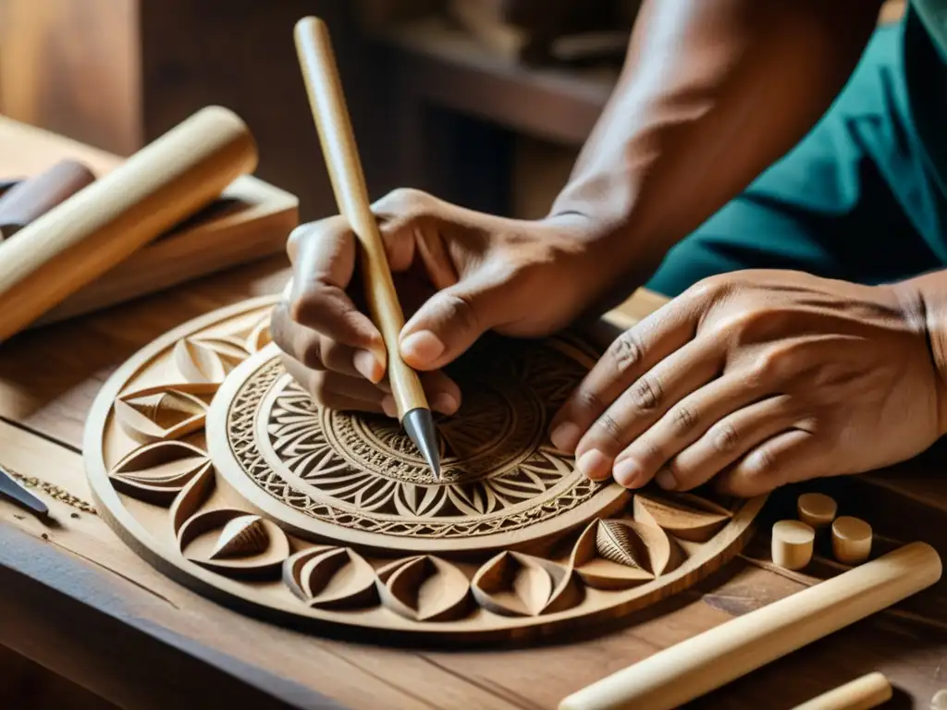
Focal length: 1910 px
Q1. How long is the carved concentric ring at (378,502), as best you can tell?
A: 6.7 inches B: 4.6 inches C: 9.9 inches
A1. C

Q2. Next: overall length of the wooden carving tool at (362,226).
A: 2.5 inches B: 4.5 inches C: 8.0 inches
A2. C

